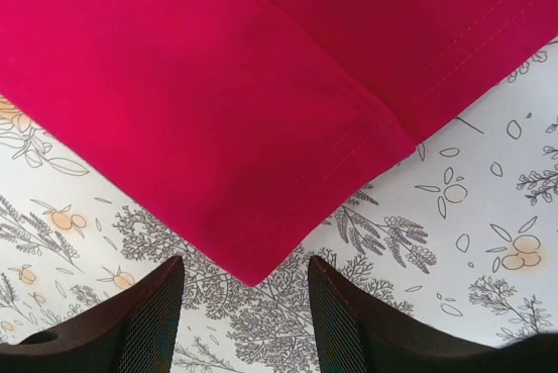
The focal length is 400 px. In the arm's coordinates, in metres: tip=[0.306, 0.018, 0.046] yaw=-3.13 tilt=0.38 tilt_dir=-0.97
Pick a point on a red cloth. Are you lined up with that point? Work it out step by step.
Red cloth: at (240, 96)
Going straight down, the gripper lands at: (261, 219)
Offset right in the picture ~ -0.008 m
Offset up in the picture ~ 0.053 m
Picture right, in the arm's axes = (cos(yaw), sin(yaw)) = (cos(-3.13), sin(-3.13)) = (-1.000, -0.012)
Picture up, in the arm's axes = (-sin(yaw), cos(yaw)) = (0.012, -1.000)
Move = offset right * picture right + offset up * picture up = -0.008 * (-1.000, -0.012) + 0.053 * (0.012, -1.000) = (0.009, -0.053) m
New position = tip + move = (0.306, 0.018) + (0.009, -0.053) = (0.315, -0.035) m
Length of the move = sqrt(0.009**2 + (-0.053)**2) = 0.054 m
Lined up (within 0.02 m)? 0.054 >= 0.02, so no
